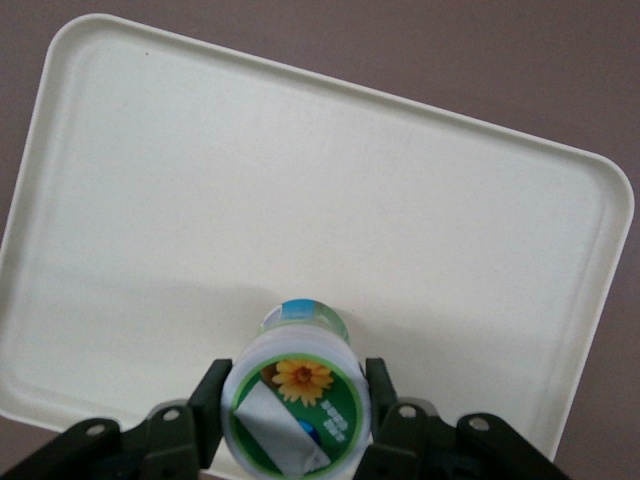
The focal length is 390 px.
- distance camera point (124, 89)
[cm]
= 25.4
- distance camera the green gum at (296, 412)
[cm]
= 13.2
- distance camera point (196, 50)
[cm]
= 25.0
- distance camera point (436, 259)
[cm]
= 25.8
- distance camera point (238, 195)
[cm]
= 25.7
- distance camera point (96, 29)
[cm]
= 25.0
